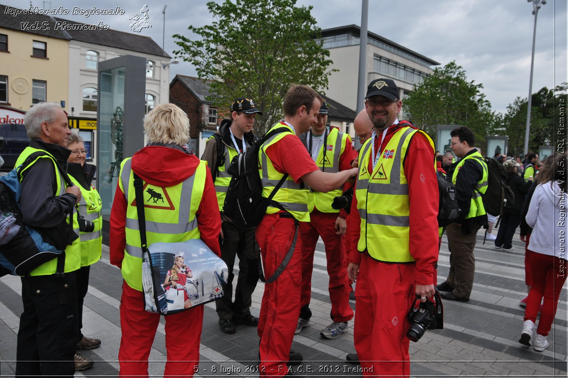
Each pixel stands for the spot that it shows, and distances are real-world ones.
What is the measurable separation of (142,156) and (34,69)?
3445 centimetres

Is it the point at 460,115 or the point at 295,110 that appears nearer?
the point at 295,110

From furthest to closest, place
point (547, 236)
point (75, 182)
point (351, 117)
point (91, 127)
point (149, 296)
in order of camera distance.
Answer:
point (351, 117), point (91, 127), point (547, 236), point (75, 182), point (149, 296)

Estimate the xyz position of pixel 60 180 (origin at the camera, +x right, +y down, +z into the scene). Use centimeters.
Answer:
(-159, -6, 293)

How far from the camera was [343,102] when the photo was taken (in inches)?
2016

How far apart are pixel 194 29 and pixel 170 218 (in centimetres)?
1788

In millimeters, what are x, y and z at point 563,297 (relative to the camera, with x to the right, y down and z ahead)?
(4362, 1689, 6426)

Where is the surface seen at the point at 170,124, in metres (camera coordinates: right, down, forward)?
(-0.74, -0.42, 2.70)

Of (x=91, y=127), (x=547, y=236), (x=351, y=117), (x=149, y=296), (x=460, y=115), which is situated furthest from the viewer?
(x=351, y=117)

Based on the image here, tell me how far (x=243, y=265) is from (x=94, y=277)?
2731 mm

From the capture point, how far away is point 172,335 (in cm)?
266

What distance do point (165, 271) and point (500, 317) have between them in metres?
4.48

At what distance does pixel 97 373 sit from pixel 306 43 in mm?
17518

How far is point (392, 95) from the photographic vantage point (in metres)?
2.87

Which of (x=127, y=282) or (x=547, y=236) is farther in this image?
(x=547, y=236)

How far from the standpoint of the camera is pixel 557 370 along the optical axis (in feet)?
12.5

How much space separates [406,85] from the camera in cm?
5772

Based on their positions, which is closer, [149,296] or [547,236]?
[149,296]

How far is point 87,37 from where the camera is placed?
3394cm

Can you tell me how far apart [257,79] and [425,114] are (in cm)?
2013

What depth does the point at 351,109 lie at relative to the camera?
1991 inches

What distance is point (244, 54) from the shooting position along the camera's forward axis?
1834 centimetres

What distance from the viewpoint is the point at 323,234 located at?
427 centimetres
